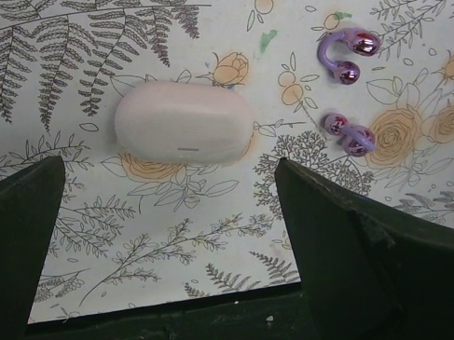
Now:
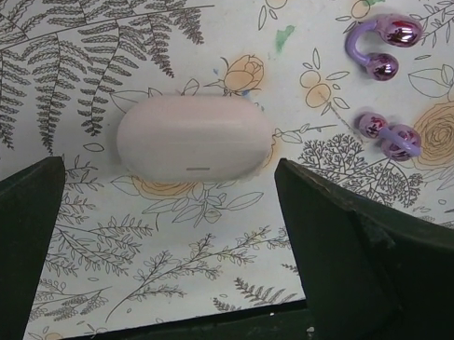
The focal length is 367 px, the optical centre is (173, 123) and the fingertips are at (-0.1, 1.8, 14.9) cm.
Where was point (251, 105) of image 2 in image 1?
[237, 97]
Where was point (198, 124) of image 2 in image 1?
[192, 108]
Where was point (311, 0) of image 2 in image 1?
[292, 10]
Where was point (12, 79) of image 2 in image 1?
[19, 55]
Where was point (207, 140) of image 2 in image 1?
[198, 123]
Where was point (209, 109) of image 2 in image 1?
[201, 97]
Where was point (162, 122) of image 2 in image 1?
[160, 103]
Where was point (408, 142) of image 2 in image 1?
[366, 139]
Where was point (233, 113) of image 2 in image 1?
[222, 102]
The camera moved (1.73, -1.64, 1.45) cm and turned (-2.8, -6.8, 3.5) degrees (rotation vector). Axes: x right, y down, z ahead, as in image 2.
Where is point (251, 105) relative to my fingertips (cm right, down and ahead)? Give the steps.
Match in image 1: (237, 97)
Lens distortion: small
Corrected for the turn = (237, 97) rotated by (2.8, 6.8, -3.5) degrees = (281, 73)
Parallax in y = 73 - 105 = -32 px
Pixels from centre = 73 - 123 = -50 px
Depth = (focal length * move down - pixels from centre * move ahead) / parallax = (367 * (-1.64) - (-50) * 1.45) / (-32) = (-601.88 - (-72.5)) / (-32) = -529.38 / (-32) = 16.5 cm
Right of the camera = (x - centre x) * depth / focal length = (251 - 173) * 16.5 / 367 = 3.5 cm
Down from the camera = (y - centre y) * depth / focal length = (105 - 123) * 16.5 / 367 = -0.8 cm
From the fingertips = (right, down, depth) - fingertips = (3.5, -0.8, 16.5) - (-0.1, 1.8, 14.9) = (3.6, -2.6, 1.6) cm
Would the fingertips close on that exact spot? no
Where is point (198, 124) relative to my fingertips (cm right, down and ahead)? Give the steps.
Match in image 1: (192, 108)
Lens distortion: small
Corrected for the turn = (192, 108) rotated by (2.8, 6.8, -3.5) degrees = (235, 87)
Parallax in x = 235 - 198 = 37 px
Pixels from centre = 235 - 173 = 62 px
Depth = (focal length * move right - pixels from centre * move ahead) / parallax = (367 * 1.73 - 62 * 1.45) / 37 = (634.91 - 89.9) / 37 = 545.01 / 37 = 14.7 cm
Right of the camera = (x - centre x) * depth / focal length = (198 - 173) * 14.7 / 367 = 1.0 cm
Down from the camera = (y - centre y) * depth / focal length = (124 - 123) * 14.7 / 367 = 0.0 cm
From the fingertips = (right, down, depth) - fingertips = (1.0, 0.0, 14.7) - (-0.1, 1.8, 14.9) = (1.1, -1.8, -0.2) cm
Would the fingertips close on that exact spot? maybe
